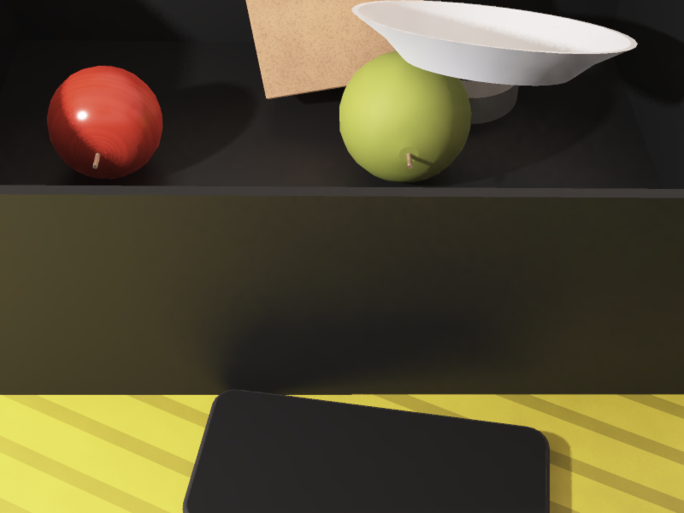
Measured from the camera, the plate @ <492, 33> is 585 millimeters away.
The camera sees the point at <657, 122> at a depth of 608 millimeters.
The segment joining the point at <497, 472> and the plate @ <492, 33> has a length of 254 millimeters.
